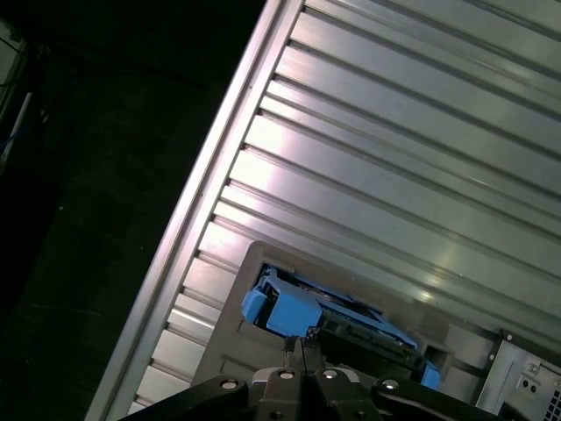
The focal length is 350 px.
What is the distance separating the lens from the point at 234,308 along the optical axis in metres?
0.342

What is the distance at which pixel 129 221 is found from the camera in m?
1.168

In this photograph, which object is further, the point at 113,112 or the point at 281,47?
the point at 113,112

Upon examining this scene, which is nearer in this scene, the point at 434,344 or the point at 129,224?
the point at 434,344

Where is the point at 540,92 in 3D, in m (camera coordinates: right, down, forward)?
(0.270, -0.126, 0.356)

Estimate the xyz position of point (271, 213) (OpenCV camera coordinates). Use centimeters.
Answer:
(-1.0, -0.1, 35.4)

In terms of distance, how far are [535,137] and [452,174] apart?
0.311 feet

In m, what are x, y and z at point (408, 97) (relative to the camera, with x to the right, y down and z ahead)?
(0.132, -0.120, 0.356)

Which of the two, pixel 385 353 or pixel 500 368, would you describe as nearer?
pixel 385 353

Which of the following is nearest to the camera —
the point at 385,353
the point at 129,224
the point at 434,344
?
the point at 385,353

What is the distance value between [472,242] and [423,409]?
0.299 meters

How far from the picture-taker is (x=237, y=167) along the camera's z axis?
1.167ft

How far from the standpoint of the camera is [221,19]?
1.182m

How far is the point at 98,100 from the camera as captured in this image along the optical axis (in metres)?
1.184

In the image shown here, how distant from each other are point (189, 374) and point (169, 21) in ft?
3.990

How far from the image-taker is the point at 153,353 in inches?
13.71

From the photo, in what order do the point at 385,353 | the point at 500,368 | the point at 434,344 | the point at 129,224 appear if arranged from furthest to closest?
the point at 129,224 > the point at 500,368 > the point at 434,344 > the point at 385,353

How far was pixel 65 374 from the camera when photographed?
114.9 centimetres

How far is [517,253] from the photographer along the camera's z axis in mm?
354

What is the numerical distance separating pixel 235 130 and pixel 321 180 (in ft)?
0.334

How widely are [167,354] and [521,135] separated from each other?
427mm

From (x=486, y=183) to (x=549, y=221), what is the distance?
76 mm

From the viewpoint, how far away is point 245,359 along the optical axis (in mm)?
339
